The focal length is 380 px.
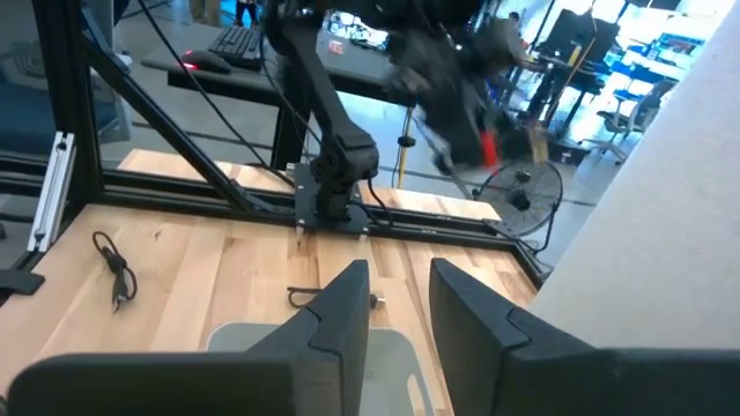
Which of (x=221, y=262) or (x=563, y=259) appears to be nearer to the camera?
(x=563, y=259)

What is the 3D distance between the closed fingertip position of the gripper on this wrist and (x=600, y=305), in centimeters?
10.9

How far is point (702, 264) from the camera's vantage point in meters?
0.123

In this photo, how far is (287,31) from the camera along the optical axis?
60.8 cm

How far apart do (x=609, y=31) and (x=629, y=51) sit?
1.171ft

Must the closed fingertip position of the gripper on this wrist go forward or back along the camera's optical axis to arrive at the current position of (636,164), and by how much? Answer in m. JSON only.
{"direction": "forward", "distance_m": 0.051}

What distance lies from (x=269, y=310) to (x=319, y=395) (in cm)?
45.3

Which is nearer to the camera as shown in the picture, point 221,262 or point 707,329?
point 707,329

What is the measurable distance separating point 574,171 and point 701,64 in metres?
4.591

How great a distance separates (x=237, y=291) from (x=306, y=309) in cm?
44.0

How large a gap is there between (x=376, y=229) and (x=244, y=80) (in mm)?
617

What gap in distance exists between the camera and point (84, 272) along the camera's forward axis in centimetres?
44.0

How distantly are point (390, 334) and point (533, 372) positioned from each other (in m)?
0.352

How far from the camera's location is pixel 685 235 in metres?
0.130

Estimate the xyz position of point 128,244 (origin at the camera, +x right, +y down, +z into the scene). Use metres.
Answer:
(-0.317, 0.045, 0.494)

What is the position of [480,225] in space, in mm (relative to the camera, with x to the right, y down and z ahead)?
(229, 31, 757)

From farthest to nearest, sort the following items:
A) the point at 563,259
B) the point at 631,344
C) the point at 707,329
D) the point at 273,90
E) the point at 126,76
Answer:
1. the point at 273,90
2. the point at 126,76
3. the point at 563,259
4. the point at 631,344
5. the point at 707,329

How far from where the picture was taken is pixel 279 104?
41.24 inches

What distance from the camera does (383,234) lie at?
0.661 meters

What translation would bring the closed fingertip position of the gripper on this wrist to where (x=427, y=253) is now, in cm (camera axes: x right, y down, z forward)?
(9.5, 5.7, 54.8)

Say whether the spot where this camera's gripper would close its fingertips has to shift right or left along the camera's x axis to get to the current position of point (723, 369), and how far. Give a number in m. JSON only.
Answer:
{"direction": "right", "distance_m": 0.023}

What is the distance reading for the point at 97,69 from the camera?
448 mm

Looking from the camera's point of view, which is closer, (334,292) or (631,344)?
(334,292)

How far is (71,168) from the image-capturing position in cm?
48.4

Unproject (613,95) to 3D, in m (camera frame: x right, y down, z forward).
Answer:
(2.824, -1.322, 4.247)

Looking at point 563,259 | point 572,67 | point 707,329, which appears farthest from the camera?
point 572,67

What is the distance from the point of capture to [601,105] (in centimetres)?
430.5
